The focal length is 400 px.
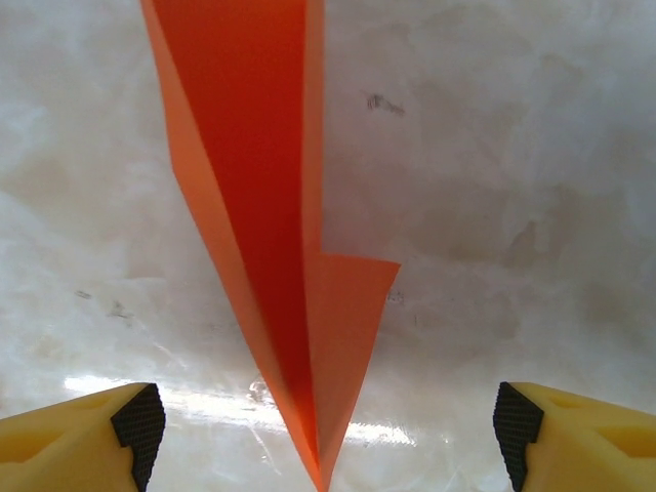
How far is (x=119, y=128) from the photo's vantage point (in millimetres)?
150

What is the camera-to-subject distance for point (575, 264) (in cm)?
15.3

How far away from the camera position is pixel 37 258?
150mm

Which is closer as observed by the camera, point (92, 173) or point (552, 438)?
point (552, 438)

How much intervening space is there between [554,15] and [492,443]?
0.165 m

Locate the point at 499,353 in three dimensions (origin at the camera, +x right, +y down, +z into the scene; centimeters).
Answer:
(6.6, 3.9, 15.3)

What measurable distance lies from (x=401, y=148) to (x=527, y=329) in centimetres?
8.4

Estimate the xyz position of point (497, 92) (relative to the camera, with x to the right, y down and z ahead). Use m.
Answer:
(0.064, -0.060, 0.152)

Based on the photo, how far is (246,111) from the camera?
5.68 inches

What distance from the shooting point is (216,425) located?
0.151 meters

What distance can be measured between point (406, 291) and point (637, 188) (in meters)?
0.098

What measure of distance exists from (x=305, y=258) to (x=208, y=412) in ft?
0.228

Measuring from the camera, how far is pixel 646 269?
0.505ft

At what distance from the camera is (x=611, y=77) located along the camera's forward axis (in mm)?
153

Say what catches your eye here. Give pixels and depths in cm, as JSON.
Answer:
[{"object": "pale marbled table", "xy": [513, 154], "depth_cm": 15.3}]

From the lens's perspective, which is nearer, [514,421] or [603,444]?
[603,444]

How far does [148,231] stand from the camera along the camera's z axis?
0.493ft

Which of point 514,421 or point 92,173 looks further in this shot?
point 92,173
